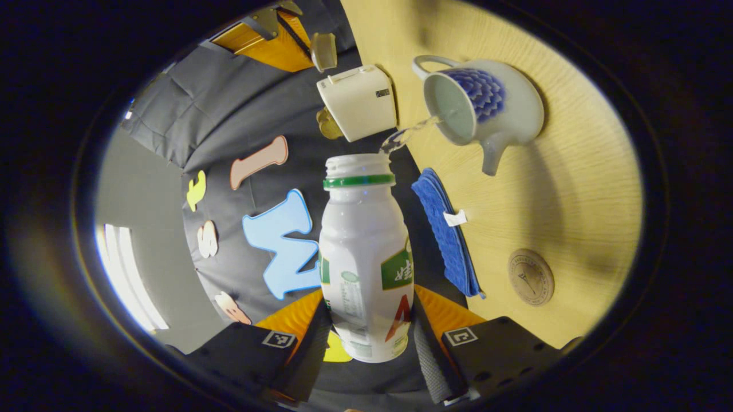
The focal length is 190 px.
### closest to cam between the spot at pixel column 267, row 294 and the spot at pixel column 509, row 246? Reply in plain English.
The spot at pixel column 509, row 246, it seems.

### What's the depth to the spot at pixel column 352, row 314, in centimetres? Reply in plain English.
It's roughly 9.4 centimetres from the lens.

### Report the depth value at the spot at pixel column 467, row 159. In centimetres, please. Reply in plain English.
23.2 centimetres from the camera.

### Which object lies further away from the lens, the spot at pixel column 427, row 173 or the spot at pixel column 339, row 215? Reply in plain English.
Farther: the spot at pixel column 427, row 173

